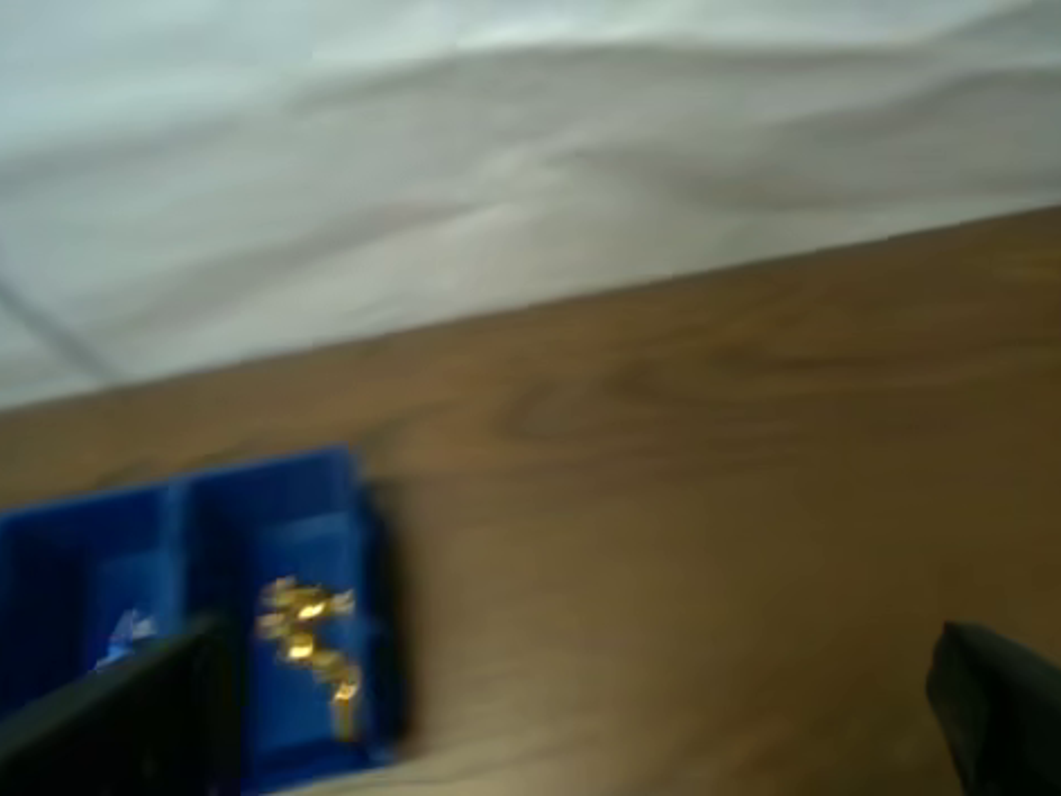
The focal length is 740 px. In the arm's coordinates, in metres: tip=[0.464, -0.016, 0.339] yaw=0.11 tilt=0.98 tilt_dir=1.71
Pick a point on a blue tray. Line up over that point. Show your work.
Blue tray: pixel (12, 585)
Spot straight below the gripper: (617, 746)
Error right in the picture: about -0.321 m
Error up in the picture: about 0.066 m
Picture right, in the arm's axes = (cos(yaw), sin(yaw)) = (cos(0.11), sin(0.11)) = (0.994, 0.110)
Picture up, in the arm's axes = (-sin(yaw), cos(yaw)) = (-0.110, 0.994)
Move = error right * picture right + error up * picture up = -0.321 * (0.994, 0.110) + 0.066 * (-0.110, 0.994) = (-0.326, 0.030) m
New position = tip + move = (0.464, -0.016) + (-0.326, 0.030) = (0.138, 0.014) m
Length of the move = sqrt((-0.326)^2 + 0.030^2) = 0.327 m
Lined up before moving (within 0.02 m)? 0.327 >= 0.02, so no
